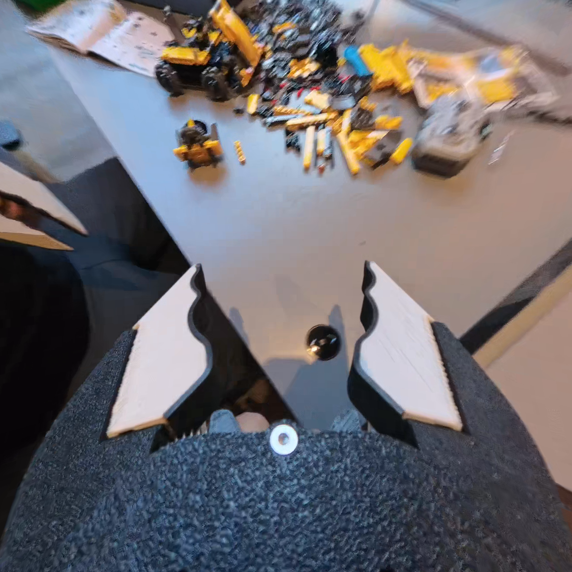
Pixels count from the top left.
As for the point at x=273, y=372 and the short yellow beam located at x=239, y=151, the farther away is the short yellow beam located at x=239, y=151.
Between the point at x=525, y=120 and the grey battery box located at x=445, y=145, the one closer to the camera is the grey battery box located at x=445, y=145.
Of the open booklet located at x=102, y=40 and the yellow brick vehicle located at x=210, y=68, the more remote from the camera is the open booklet.
